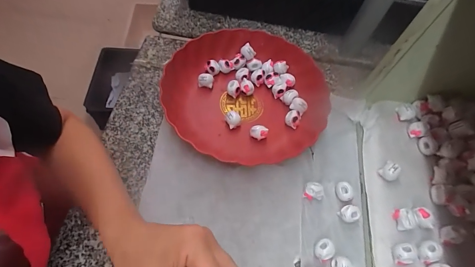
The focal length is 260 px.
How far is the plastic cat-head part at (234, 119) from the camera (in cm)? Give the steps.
Edges: (228, 111), (237, 127)
Actual span: about 2.8 cm
Span in the image = sqrt((237 - 228)^2 + (127 - 111)^2) = 18 px
Distance from the camera = focal length * actual span / span in the image = 260 * 2.8 / 18 = 40.4 cm
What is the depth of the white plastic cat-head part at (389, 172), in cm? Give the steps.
Edges: (382, 179), (398, 164)
Actual span: about 2.9 cm
Span in the image = sqrt((398 - 382)^2 + (179 - 164)^2) = 22 px
Distance from the camera = focal length * actual span / span in the image = 260 * 2.9 / 22 = 34.3 cm
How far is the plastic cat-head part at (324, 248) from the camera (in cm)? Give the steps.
Edges: (324, 238), (324, 261)
Actual span: about 2.9 cm
Span in the image = 261 - 238 = 23 px
Distance from the camera = focal length * actual span / span in the image = 260 * 2.9 / 23 = 32.8 cm
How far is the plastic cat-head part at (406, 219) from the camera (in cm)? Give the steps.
Edges: (393, 219), (415, 219)
Actual span: about 2.8 cm
Span in the image = 415 - 393 = 22 px
Distance from the camera = focal length * actual span / span in the image = 260 * 2.8 / 22 = 33.1 cm
